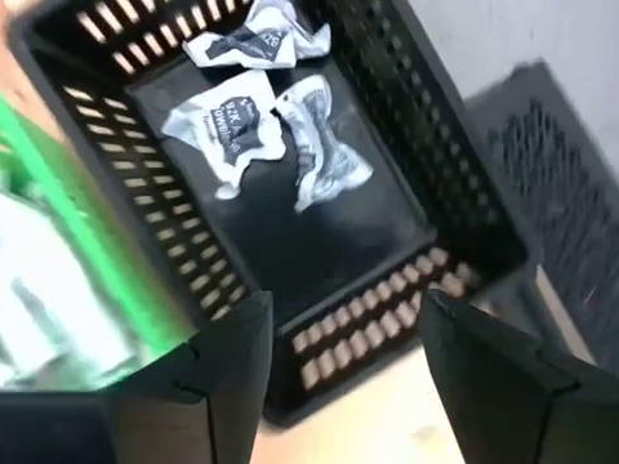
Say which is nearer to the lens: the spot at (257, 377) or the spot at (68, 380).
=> spot at (257, 377)
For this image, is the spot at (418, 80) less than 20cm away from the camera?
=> Yes
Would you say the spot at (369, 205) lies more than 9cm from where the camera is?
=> Yes
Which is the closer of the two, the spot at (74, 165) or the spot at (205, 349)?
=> spot at (205, 349)
